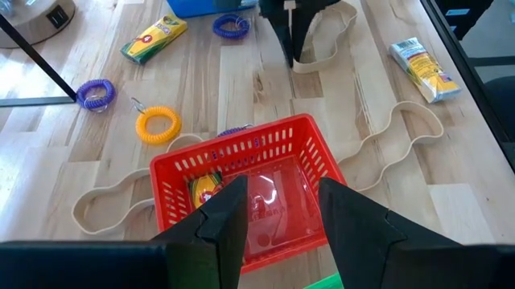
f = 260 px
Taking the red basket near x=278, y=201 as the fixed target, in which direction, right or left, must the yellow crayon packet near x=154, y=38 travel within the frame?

right

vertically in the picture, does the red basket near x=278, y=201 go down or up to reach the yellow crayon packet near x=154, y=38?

up

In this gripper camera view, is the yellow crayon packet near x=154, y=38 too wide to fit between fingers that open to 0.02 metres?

yes

